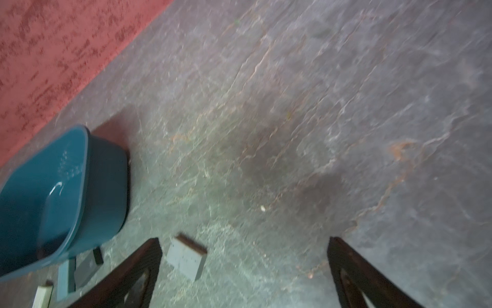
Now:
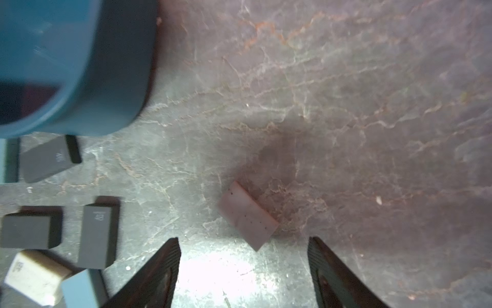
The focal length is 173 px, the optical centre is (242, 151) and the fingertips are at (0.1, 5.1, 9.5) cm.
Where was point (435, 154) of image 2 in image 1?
[285, 159]
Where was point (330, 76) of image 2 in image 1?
[213, 145]
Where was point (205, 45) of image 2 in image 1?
[151, 162]
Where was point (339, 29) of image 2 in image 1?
[211, 117]
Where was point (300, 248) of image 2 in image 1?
[225, 268]
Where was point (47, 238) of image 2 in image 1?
out of view
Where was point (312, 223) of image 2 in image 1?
[228, 245]
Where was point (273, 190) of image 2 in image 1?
[200, 232]
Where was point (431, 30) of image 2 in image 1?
[257, 90]
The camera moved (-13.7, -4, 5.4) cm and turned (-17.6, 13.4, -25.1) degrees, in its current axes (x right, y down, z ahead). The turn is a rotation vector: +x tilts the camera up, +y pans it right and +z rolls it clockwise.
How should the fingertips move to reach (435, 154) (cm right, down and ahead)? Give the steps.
Match in image 1: (285, 159)
Lens distortion: small
With the camera's turn undone = (285, 159) rotated by (17.6, -13.4, 25.1) degrees = (249, 116)
Disparity in x = 249 - 435 = -186 px
Pixels from centre = 249 - 242 = 7 px
Depth = (focal length · move right - pixels from centre · move ahead) / disparity = (173 · (-13.7) - 7 · 5.4) / (-186) = (-2370.1 - 37.8) / (-186) = -2407.9 / (-186) = 12.9 cm
Right of the camera = (x - centre x) · depth / focal length = (435 - 242) · 12.9 / 173 = 14.4 cm
Down from the camera = (y - centre y) · depth / focal length = (154 - 151) · 12.9 / 173 = 0.2 cm
From the fingertips = (right, down, depth) - fingertips = (14.4, 0.2, 12.9) - (0.1, 5.1, 9.5) = (14.3, -4.9, 3.4) cm
If I closed now, would that point be between the fingertips? no
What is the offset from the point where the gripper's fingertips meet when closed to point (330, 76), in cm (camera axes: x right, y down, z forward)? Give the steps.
Match in image 1: (213, 145)
Lens distortion: small
With the camera's turn undone = (213, 145) rotated by (17.6, -13.4, 25.1) degrees = (185, 65)
Disparity in x = 185 - 330 = -145 px
Pixels from centre = 185 - 242 = -57 px
Depth = (focal length · move right - pixels from centre · move ahead) / disparity = (173 · (-13.7) - (-57) · 5.4) / (-145) = (-2370.1 - (-307.8)) / (-145) = -2062.3 / (-145) = 14.2 cm
Right of the camera ≈ 7.3 cm
Down from the camera ≈ -5.7 cm
From the fingertips = (right, down, depth) - fingertips = (7.3, -5.7, 14.2) - (0.1, 5.1, 9.5) = (7.2, -10.8, 4.7) cm
If I closed now, would that point be between the fingertips? no
